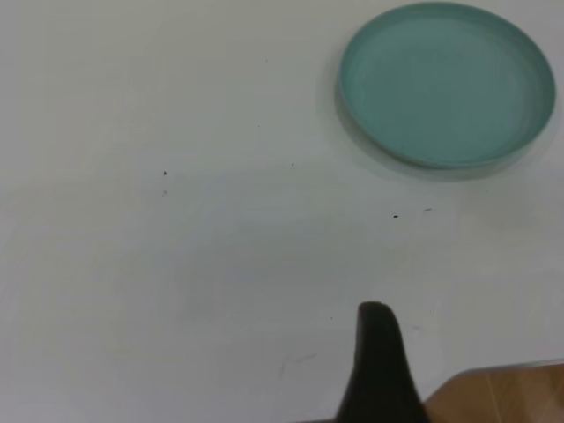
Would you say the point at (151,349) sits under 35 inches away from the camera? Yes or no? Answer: Yes.
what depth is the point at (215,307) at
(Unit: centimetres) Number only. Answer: 44
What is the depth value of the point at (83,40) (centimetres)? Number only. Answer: 57
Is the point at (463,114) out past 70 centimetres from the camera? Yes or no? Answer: No.
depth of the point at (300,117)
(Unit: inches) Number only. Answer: 21
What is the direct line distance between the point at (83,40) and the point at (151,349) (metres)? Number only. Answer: 0.34
